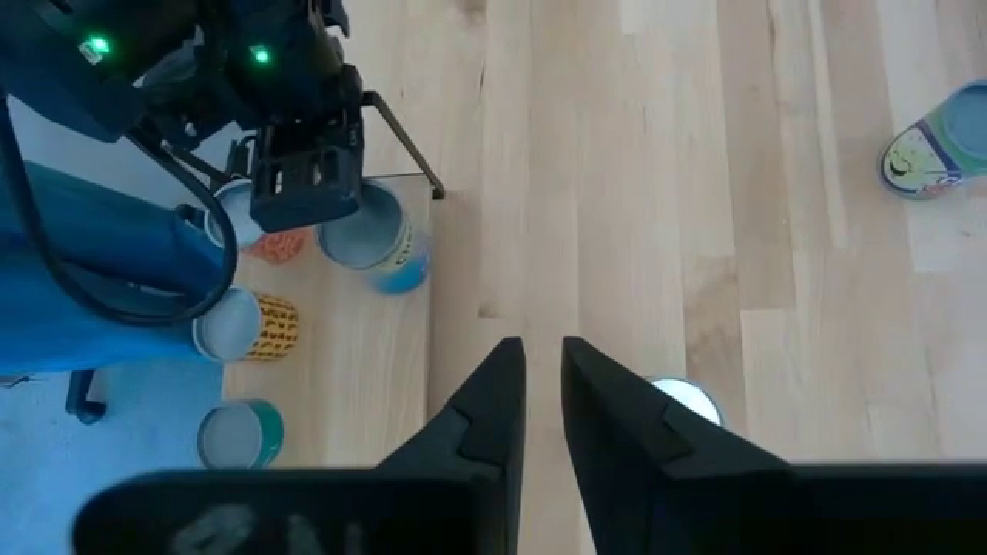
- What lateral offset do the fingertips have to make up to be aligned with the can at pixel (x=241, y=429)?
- 9.0 inches to the left
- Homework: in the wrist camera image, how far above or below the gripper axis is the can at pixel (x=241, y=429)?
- 8.5 inches down
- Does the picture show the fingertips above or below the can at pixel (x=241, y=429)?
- above
